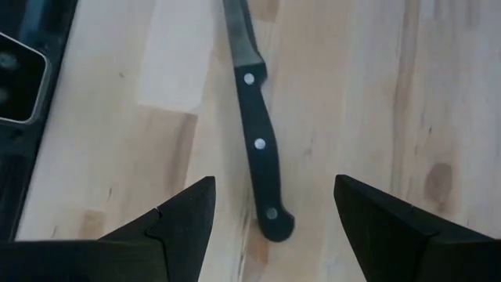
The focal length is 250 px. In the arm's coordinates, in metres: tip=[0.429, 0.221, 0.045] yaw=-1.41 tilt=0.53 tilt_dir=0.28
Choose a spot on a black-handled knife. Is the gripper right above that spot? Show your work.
Black-handled knife: pixel (275, 218)
Where the gripper would land: (278, 184)
Offset right in the image ≈ -0.002 m
Offset up in the image ≈ -0.019 m
Image right, in the arm's axes = (cos(yaw), sin(yaw)) = (cos(-1.41), sin(-1.41)) = (0.160, -0.987)
Image up, in the arm's axes = (-sin(yaw), cos(yaw)) = (0.987, 0.160)
Move = offset right * image right + offset up * image up = -0.002 * (0.160, -0.987) + (-0.019) * (0.987, 0.160) = (-0.019, -0.001) m
New position = tip + move = (0.429, 0.221) + (-0.019, -0.001) = (0.410, 0.220) m
Distance to move = sqrt((-0.019)^2 + (-0.001)^2) = 0.019 m
Lined up (within 0.02 m)? 0.019 < 0.02, so yes
